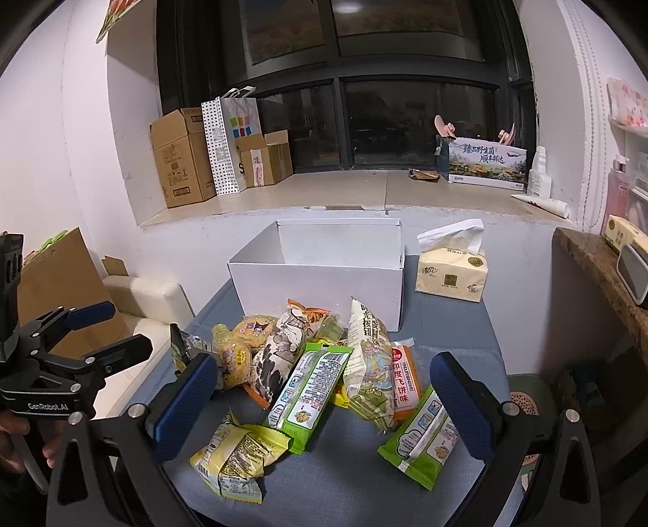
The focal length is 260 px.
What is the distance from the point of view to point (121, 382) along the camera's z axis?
0.590 meters

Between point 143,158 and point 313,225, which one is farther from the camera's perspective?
point 143,158

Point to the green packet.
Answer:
(312, 389)

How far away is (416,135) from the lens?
92.9 cm

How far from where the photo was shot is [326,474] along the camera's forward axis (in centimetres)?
20.8

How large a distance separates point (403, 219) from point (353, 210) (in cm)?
12.1

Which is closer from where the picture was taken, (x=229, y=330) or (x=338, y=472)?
(x=338, y=472)

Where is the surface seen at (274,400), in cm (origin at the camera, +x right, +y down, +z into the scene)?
(-6.4, 17.3, 28.7)

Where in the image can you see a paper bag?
(231, 144)

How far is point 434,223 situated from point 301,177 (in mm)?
627

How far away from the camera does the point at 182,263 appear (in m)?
0.830

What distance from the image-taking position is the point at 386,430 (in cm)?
24.3

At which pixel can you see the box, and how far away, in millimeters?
(321, 286), 383 millimeters

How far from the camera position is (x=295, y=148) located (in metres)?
1.094

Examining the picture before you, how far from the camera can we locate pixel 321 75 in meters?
0.861

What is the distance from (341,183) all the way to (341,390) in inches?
27.05

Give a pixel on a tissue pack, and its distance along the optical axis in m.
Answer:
(451, 273), 0.419 m

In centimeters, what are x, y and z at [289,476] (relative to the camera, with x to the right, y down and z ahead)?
(-3.9, 23.3, 20.8)

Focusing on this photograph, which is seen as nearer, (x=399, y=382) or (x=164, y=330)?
(x=399, y=382)

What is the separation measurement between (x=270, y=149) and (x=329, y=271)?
71.6 centimetres

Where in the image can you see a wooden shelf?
(596, 277)

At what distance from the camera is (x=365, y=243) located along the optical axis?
1.797 feet
